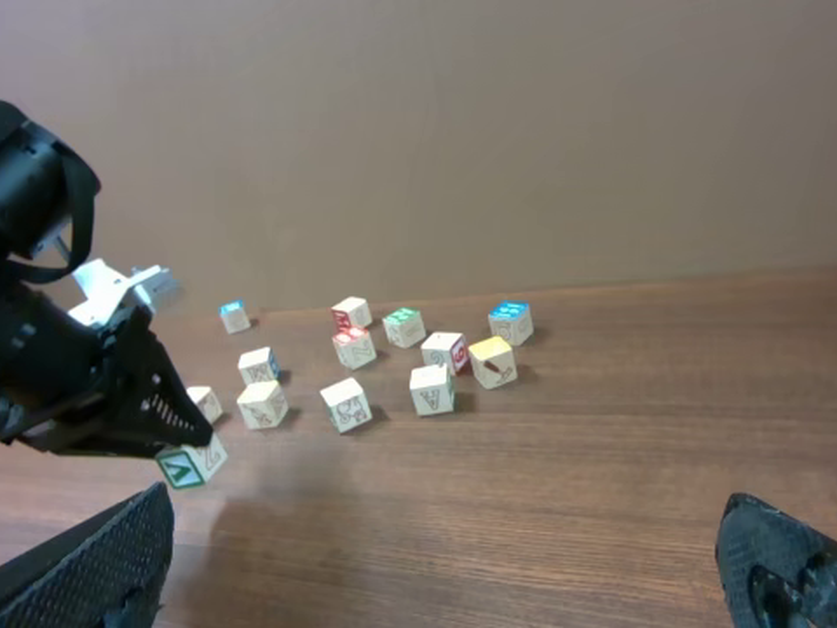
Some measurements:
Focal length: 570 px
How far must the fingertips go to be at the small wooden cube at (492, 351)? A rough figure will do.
I estimate 38 cm.
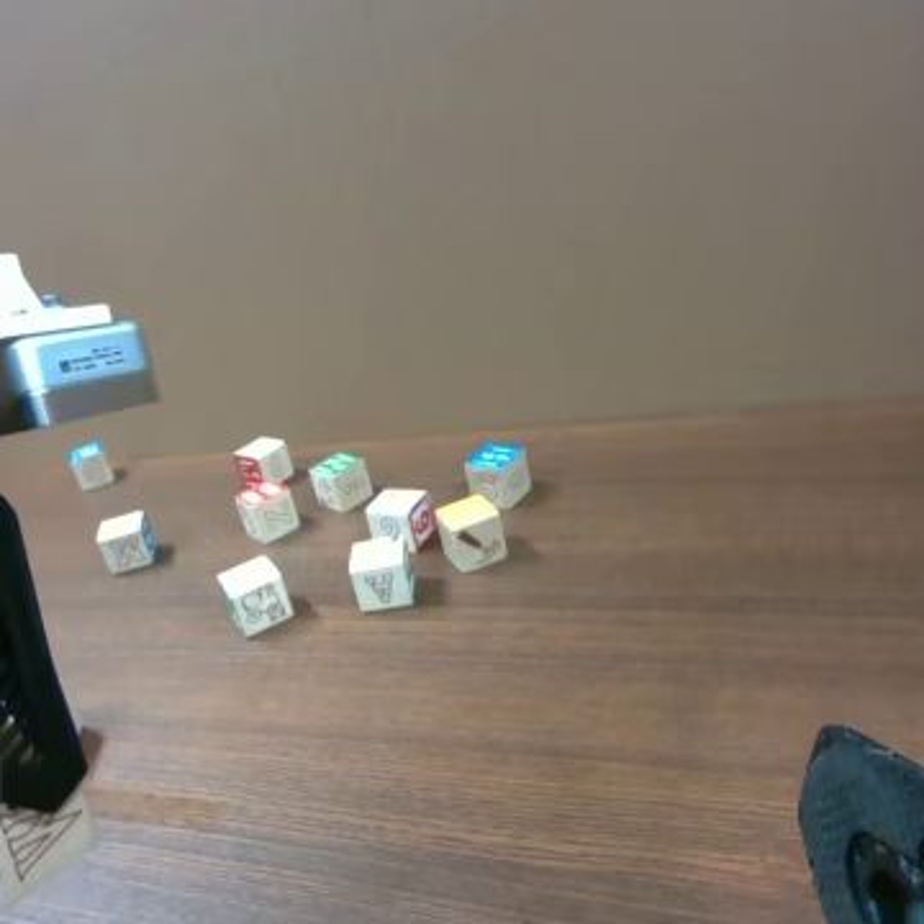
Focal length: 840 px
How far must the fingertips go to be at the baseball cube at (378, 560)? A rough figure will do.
I estimate 36 cm.
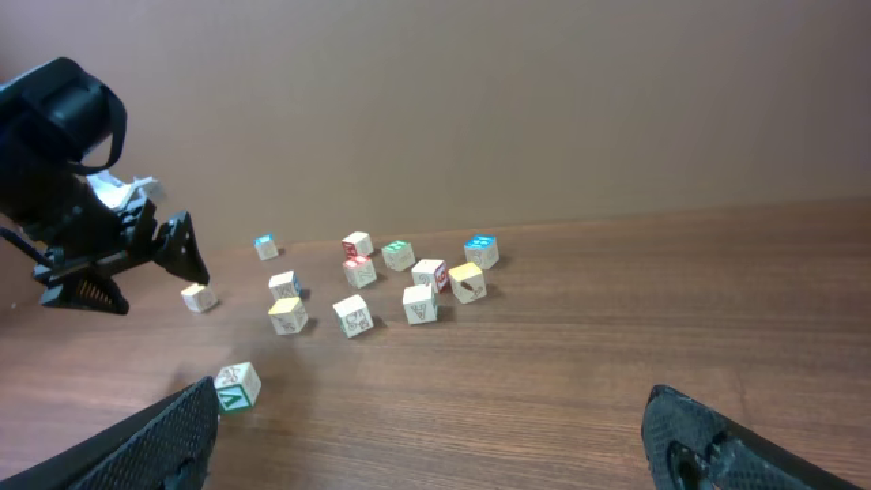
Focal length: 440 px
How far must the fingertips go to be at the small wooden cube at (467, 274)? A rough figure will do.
I estimate 38 cm.
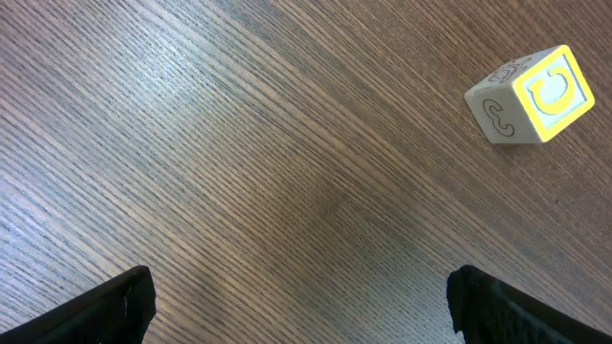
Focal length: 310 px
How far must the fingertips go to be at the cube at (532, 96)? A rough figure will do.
I estimate 12 cm.
